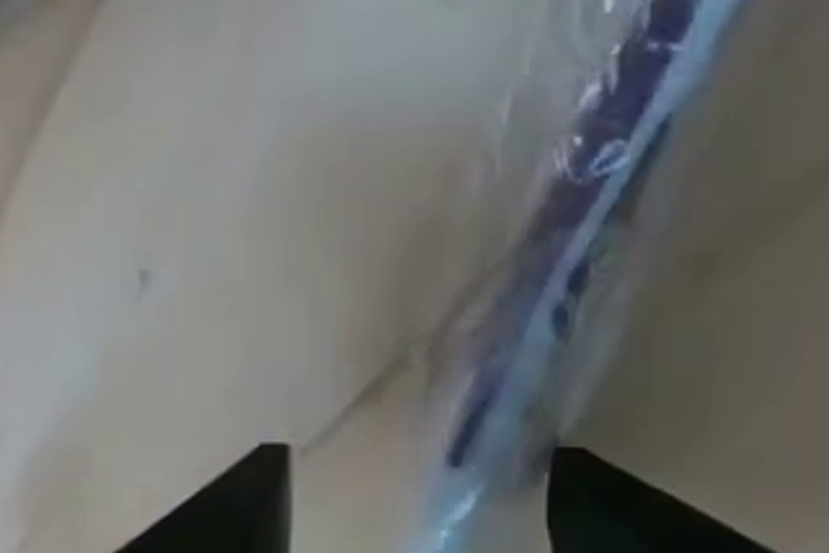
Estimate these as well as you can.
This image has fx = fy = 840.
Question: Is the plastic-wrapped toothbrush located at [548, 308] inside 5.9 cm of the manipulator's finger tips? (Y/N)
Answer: Y

